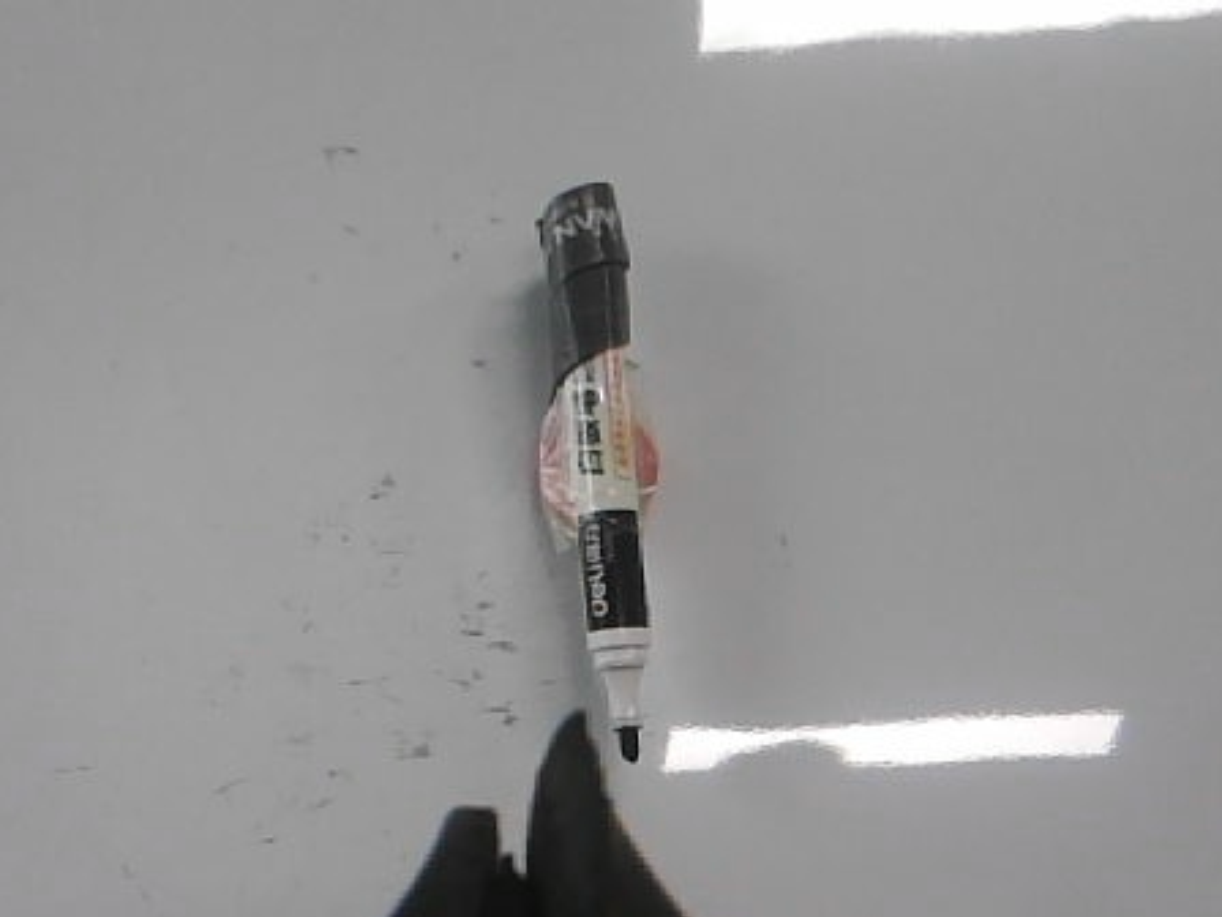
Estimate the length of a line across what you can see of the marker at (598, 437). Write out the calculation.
Real span ≈ 13.5 cm
Opposite edges: (579, 187), (623, 753)
Apparent span = sqrt((623 - 579)^2 + (753 - 187)^2) = 568 px
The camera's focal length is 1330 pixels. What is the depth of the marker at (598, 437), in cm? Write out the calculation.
Distance from the camera = focal length * real span / apparent span = 1330 * 13.5 / 568 = 31.6 cm
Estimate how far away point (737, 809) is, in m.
0.325
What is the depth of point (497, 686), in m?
0.332
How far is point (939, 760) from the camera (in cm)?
32.5
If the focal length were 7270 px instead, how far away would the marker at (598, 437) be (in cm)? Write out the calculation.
Distance from the camera = focal length * real span / apparent span = 7270 * 13.5 / 568 = 172.8 cm
